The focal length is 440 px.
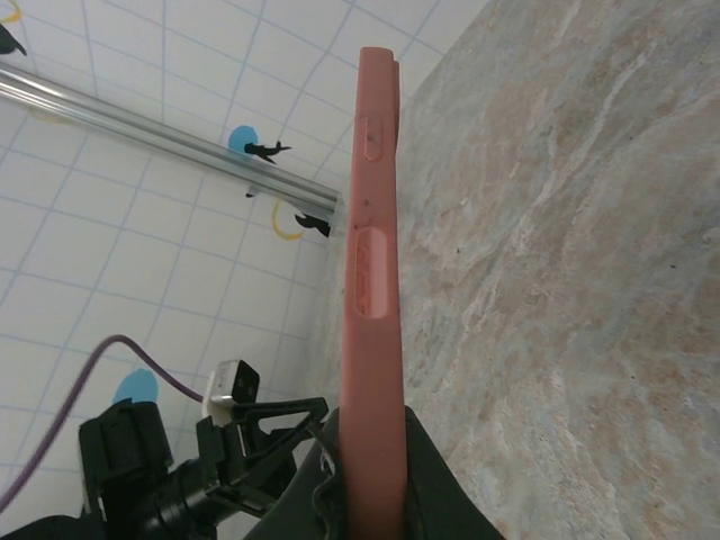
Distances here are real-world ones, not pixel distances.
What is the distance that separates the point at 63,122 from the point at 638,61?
0.71 metres

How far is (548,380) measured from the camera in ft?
0.68

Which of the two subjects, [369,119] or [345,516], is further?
[369,119]

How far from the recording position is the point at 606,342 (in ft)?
0.60

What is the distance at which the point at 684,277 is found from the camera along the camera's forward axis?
0.16 m

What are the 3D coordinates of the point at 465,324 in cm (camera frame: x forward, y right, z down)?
(28.2, 6.4, 3.4)

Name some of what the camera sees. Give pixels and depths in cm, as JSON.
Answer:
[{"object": "case", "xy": [374, 169], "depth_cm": 10.6}]

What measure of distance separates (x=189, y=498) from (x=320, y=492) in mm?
348

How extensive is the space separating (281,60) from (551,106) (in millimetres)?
363

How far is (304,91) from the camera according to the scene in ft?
1.83

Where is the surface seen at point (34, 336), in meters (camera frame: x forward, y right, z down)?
(0.535, -0.406, 0.081)

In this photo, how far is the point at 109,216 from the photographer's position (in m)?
0.61

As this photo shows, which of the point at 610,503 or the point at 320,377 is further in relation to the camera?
the point at 320,377

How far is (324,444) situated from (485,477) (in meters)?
0.18

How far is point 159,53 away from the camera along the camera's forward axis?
0.54 m

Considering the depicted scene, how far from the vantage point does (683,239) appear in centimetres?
16.7

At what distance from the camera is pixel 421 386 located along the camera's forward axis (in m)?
0.31

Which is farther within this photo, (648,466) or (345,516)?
(648,466)
